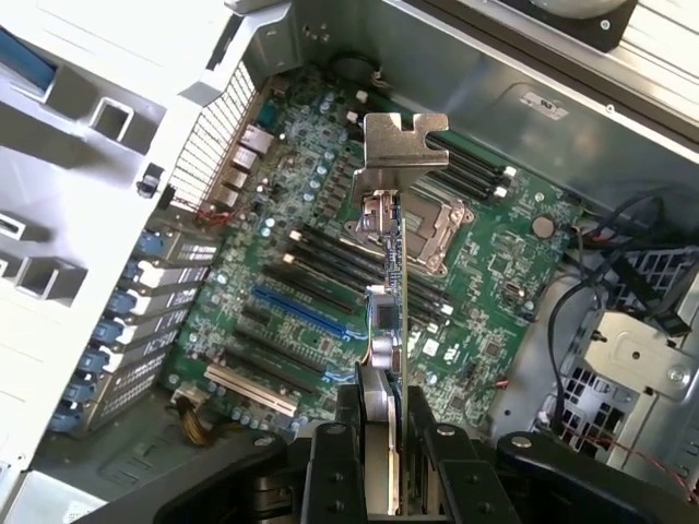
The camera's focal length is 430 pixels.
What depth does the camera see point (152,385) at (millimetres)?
around 377 mm
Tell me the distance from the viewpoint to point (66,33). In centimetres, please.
around 39.8 cm
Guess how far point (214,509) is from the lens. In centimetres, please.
around 9.5 cm
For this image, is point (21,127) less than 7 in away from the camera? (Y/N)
N
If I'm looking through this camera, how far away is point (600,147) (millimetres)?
around 295 mm
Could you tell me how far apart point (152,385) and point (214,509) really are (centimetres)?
around 32.0 cm
